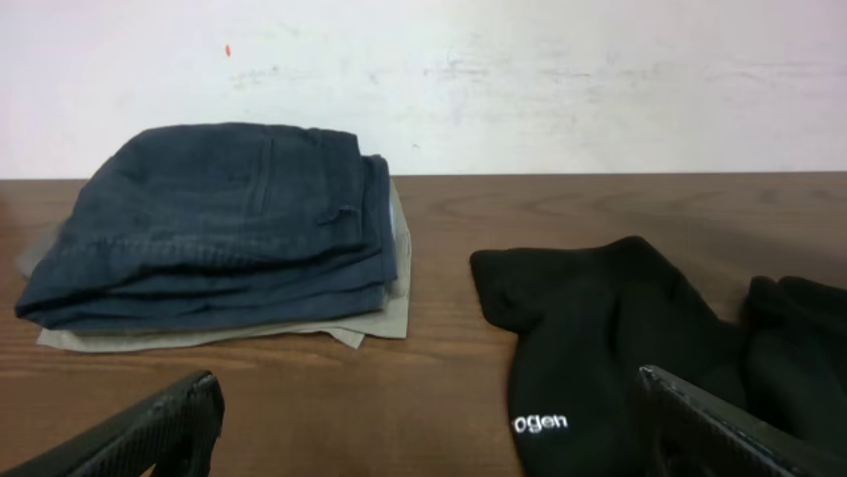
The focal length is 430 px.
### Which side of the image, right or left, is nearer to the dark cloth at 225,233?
left

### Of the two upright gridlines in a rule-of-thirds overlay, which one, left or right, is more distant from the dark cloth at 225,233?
right

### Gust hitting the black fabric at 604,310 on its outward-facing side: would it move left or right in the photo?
left

